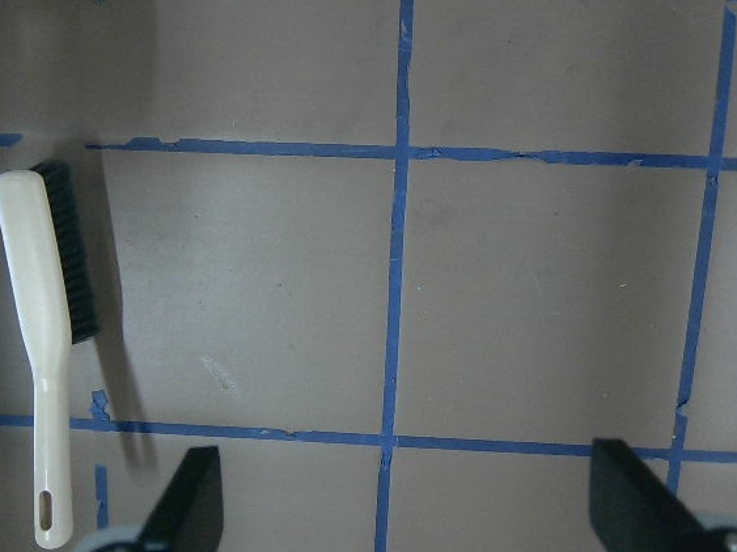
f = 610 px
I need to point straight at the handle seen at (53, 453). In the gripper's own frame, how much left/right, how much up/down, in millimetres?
Left 237 mm, down 133 mm
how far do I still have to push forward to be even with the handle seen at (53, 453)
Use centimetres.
27.5 cm
